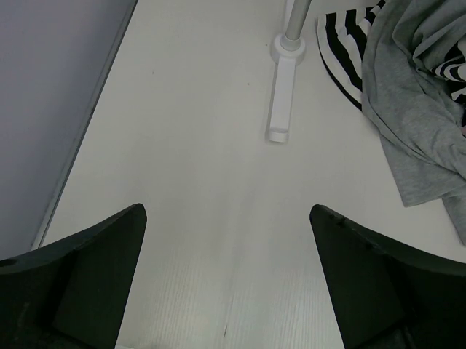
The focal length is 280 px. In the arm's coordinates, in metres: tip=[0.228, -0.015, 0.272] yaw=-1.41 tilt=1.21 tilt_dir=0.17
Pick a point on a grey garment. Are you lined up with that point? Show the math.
Grey garment: pixel (408, 103)
Going straight down, the gripper lands at: (233, 254)
Gap right in the picture ≈ 0.256 m
Gap up in the picture ≈ 0.213 m
Picture right, in the arm's axes = (cos(yaw), sin(yaw)) = (cos(-1.41), sin(-1.41)) = (0.160, -0.987)
Picture up, in the arm's axes = (-sin(yaw), cos(yaw)) = (0.987, 0.160)
Move = gap right · picture right + gap up · picture up = 0.256 · (0.160, -0.987) + 0.213 · (0.987, 0.160) = (0.251, -0.219) m
Target = tip + move = (0.228, -0.015) + (0.251, -0.219) = (0.479, -0.234) m
Distance to move = √(0.251² + (-0.219)²) = 0.333 m
Lined up (within 0.02 m)? 0.333 ≥ 0.02, so no
